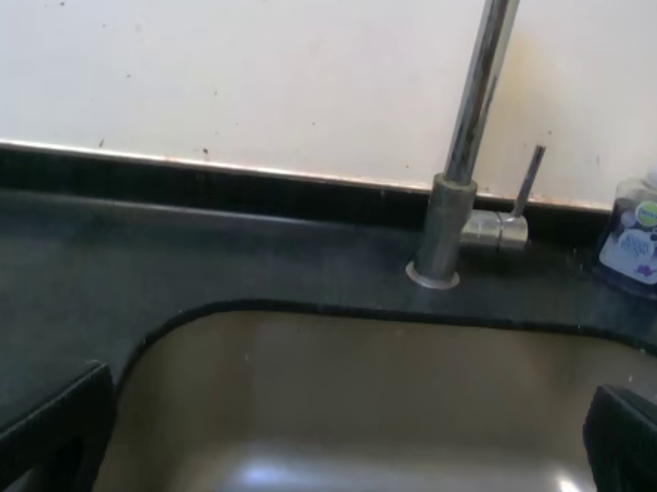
Prompt: Closer to the TCP: the soap bottle seen at column 650, row 232 or the tap seen at column 471, row 122?
Response: The tap

